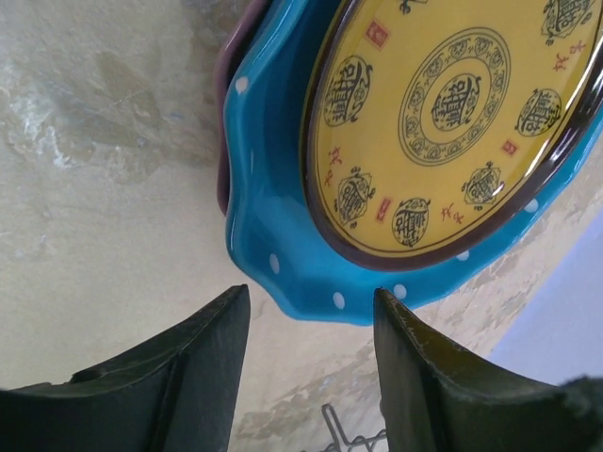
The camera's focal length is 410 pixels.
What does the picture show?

It shows a black gripper above a blue wavy-edged tray holding a yellow patterned dish on a light surface.

Is the beige table @ x=67, y=188 in excess of 9 cm from the lens? Yes or no?

yes

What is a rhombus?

A rhombus is a four-sided flat shape whose sides are all equal in length.

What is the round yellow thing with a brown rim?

A patterned plate or dish

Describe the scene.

A blue tray with white dots along its wavy rim sits on a pale, mottled surface, holding a round yellow dish with a brown rim and ornate printed designs. A darker, purplish edge shows beside the tray. Two black gripper fingers reach in from the bottom, near a piece of dark metal wire.

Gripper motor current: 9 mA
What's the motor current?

9 mA

Pick the nearer of pixel x=370, y=52 and pixel x=397, y=212.

pixel x=370, y=52

